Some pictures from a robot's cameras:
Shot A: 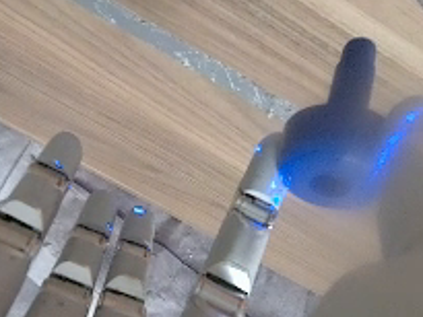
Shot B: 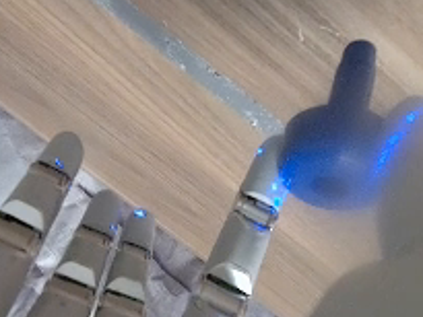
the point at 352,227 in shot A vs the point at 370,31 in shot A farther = the point at 352,227 in shot A
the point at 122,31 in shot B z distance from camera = 28.0 cm
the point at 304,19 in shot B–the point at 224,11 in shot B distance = 3.9 cm
